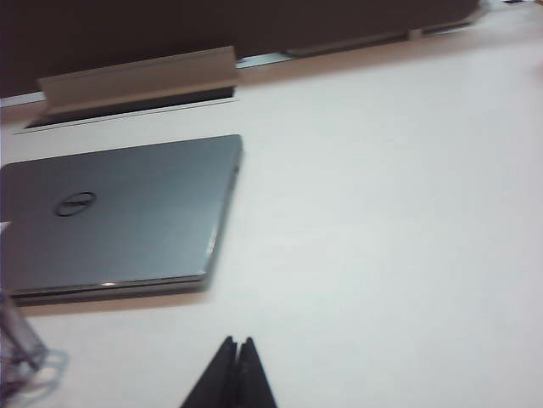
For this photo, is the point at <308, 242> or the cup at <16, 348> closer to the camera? the cup at <16, 348>
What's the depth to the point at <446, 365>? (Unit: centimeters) 22.8 centimeters
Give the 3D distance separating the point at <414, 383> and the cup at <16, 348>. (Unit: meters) 0.230 meters
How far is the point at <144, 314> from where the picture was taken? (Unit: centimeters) 29.7 centimeters
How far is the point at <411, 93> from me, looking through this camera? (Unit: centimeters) 52.7 centimeters
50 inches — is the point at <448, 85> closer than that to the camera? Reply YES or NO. YES
